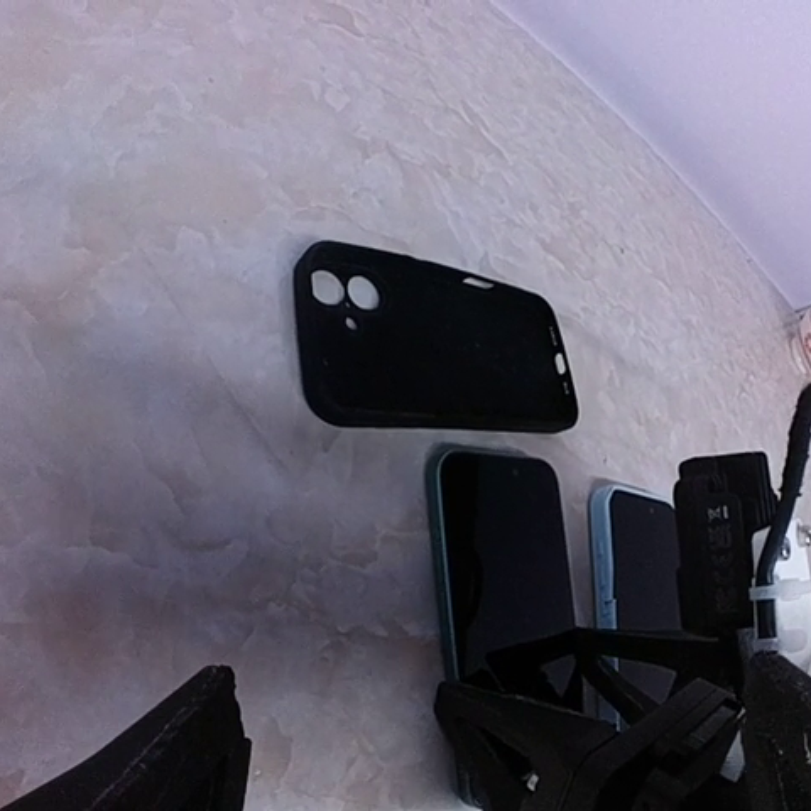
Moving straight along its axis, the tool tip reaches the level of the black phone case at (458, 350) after 0.189 metres.
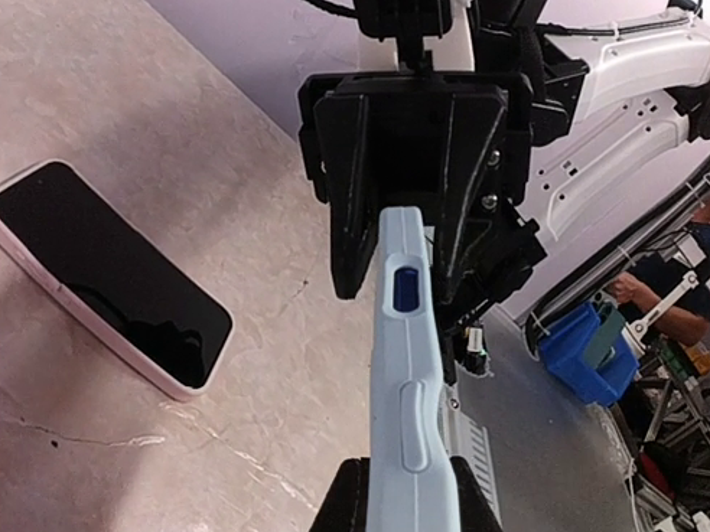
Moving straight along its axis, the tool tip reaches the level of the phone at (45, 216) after 0.137 metres.
